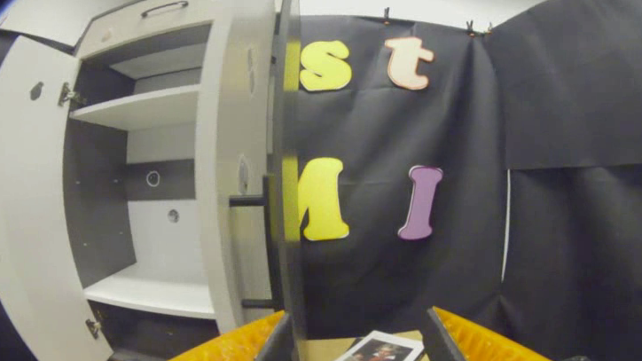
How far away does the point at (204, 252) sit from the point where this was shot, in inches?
around 7.3 in

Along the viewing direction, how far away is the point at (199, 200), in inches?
around 7.3 in

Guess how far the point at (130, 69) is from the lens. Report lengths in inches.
around 23.6 in

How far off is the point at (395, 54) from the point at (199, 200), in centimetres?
around 103.8 cm

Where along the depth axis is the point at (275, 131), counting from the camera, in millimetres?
around 406 mm

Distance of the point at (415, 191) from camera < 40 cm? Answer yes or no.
no

